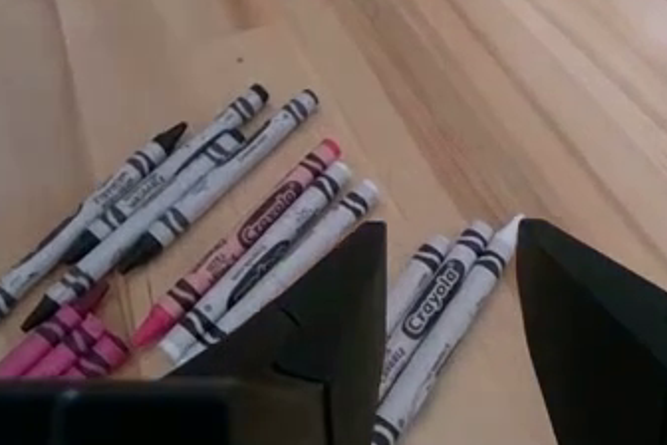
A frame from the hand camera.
### Tell me how far into the scene the pink crayon seen at (179, 298) sits, measured from the camera. (Unit: centimeters) Round it.
19 centimeters.

### Which way is the pink crayon seen at (179, 298), left or right of the gripper jaws?
Left.

